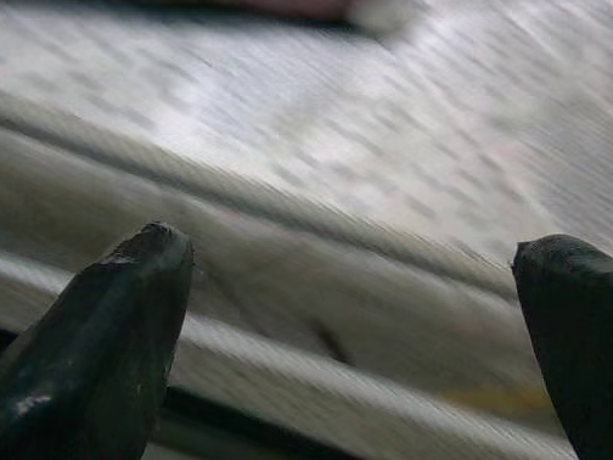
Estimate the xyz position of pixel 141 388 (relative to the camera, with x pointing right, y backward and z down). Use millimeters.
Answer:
(-25, -75, 24)

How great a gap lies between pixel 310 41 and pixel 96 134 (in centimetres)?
11.8

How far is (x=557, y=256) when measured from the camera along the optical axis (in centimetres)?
8.7

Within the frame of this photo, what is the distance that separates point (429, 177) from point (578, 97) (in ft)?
0.405

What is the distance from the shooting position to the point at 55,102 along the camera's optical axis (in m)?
0.201

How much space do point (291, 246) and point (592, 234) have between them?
5.35 inches

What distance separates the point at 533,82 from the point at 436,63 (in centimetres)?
5.8

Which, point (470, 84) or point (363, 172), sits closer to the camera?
point (363, 172)

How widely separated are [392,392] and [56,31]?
0.223 meters

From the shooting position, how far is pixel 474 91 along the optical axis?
25.6 centimetres

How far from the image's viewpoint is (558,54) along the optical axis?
292mm

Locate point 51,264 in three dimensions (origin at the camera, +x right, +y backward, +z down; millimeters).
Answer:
(-114, -221, 16)

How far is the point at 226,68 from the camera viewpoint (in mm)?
229

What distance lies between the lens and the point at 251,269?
0.199 meters

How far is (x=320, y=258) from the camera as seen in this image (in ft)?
0.634

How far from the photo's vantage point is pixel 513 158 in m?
0.232

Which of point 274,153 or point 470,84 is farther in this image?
point 470,84

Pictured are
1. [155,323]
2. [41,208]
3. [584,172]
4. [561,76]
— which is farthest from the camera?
[561,76]

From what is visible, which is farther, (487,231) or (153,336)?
(487,231)

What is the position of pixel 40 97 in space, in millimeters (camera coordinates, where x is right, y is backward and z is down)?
(-108, -201, -54)

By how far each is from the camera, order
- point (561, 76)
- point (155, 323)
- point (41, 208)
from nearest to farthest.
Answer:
1. point (155, 323)
2. point (41, 208)
3. point (561, 76)

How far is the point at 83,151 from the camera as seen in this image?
0.633ft
